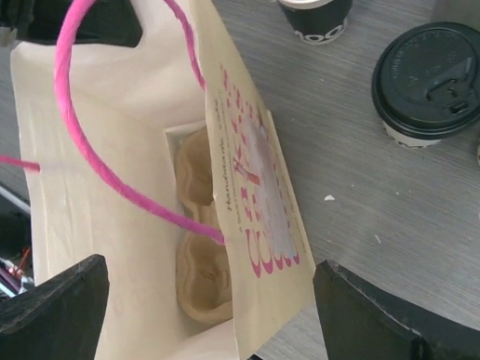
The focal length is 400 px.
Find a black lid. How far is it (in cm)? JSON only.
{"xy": [435, 81], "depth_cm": 30.2}
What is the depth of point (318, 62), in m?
0.45
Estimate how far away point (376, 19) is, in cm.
43.0
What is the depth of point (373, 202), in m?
0.42
